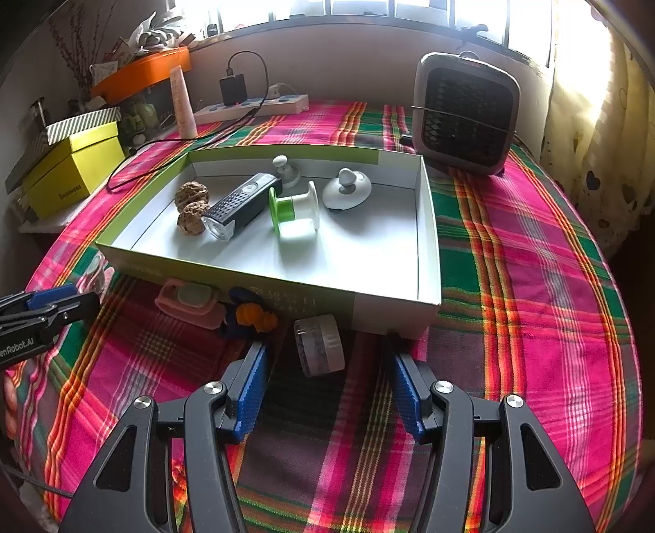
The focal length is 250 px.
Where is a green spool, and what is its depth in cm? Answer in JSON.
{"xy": [288, 208], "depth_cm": 16.0}
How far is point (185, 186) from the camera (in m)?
0.18
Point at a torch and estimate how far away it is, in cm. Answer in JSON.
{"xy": [242, 205], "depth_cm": 16.7}
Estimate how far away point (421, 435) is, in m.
0.06
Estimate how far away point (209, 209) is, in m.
0.17
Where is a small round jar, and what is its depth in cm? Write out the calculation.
Position in the image: (320, 345)
Edges: (312, 317), (325, 375)
Size in pixels = √((325 - 312)² + (375 - 317)²) = 59 px
True size ≈ 2.6 cm
Distance = focal length × true size / size in pixels = 250 × 2.6 / 59 = 11.0 cm
